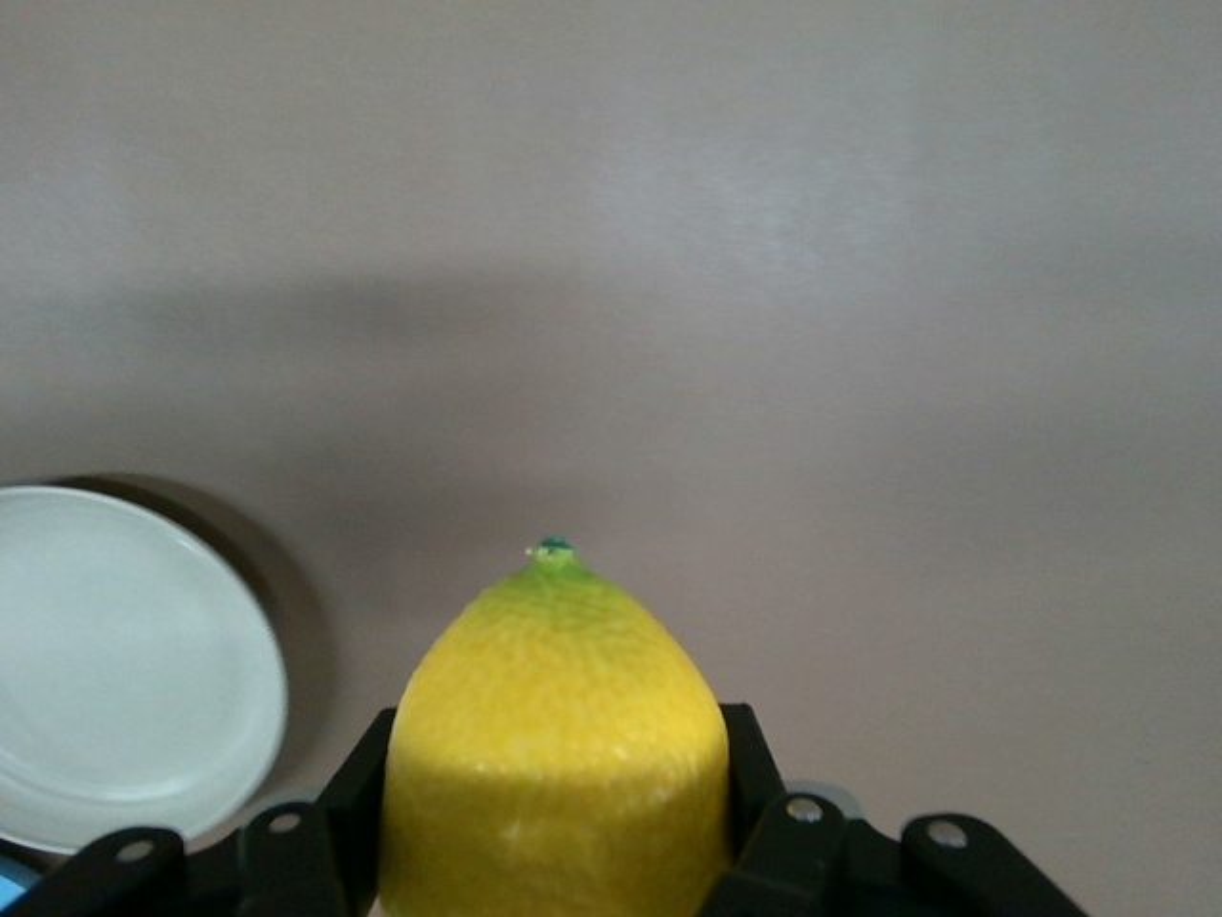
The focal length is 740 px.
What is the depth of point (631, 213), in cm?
32.3
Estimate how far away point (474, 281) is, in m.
0.33
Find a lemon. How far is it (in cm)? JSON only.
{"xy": [558, 755], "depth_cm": 11.0}
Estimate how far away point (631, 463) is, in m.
0.35
